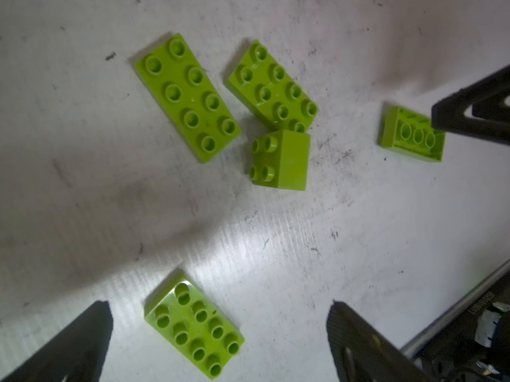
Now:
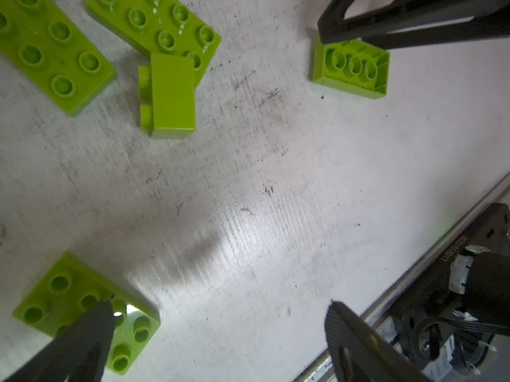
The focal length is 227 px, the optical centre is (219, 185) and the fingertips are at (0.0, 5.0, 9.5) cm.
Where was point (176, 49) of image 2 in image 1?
[288, 118]
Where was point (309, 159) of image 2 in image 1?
[369, 211]
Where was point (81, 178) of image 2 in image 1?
[200, 212]
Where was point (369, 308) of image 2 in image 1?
[403, 348]
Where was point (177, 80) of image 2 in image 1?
[297, 151]
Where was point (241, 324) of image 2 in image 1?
[299, 348]
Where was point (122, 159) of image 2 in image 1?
[230, 199]
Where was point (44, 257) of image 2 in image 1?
[165, 273]
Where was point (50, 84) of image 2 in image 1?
[199, 141]
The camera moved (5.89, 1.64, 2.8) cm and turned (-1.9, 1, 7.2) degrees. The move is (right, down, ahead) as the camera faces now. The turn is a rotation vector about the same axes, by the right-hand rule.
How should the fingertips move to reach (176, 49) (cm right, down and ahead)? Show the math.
Match in image 1: (288, 118)
Lens distortion: small
With the camera's turn undone = (288, 118) rotated by (1.9, -1, -7.2) degrees = (275, 102)
Parallax in x = 275 - 176 = 99 px
Pixels from centre = 275 - 219 = 56 px
Depth = (focal length · move right - pixels from centre · move ahead) / parallax = (227 · 5.89 - 56 · 2.8) / 99 = (1337.03 - 156.8) / 99 = 1180.23 / 99 = 11.9 cm
Right of the camera ≈ -2.3 cm
Down from the camera ≈ -6.7 cm
From the fingertips = (right, down, depth) - fingertips = (-2.3, -6.7, 11.9) - (0.0, 5.0, 9.5) = (-2.3, -11.7, 2.4) cm
Between the fingers? no
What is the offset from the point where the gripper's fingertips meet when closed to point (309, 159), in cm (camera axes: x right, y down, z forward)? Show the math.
Match in image 1: (369, 211)
Lens distortion: small
With the camera's turn undone = (369, 211) rotated by (1.9, -1, -7.2) degrees = (365, 185)
Parallax in x = 365 - 309 = 56 px
Pixels from centre = 365 - 219 = 146 px
Depth = (focal length · move right - pixels from centre · move ahead) / parallax = (227 · 5.89 - 146 · 2.8) / 56 = (1337.03 - 408.8) / 56 = 928.23 / 56 = 16.6 cm
Right of the camera = (x - centre x) · depth / focal length = (309 - 219) · 16.6 / 227 = 6.6 cm
Down from the camera = (y - centre y) · depth / focal length = (159 - 185) · 16.6 / 227 = -1.9 cm
From the fingertips = (right, down, depth) - fingertips = (6.6, -1.9, 16.6) - (0.0, 5.0, 9.5) = (6.6, -6.9, 7.1) cm
Between the fingers? no
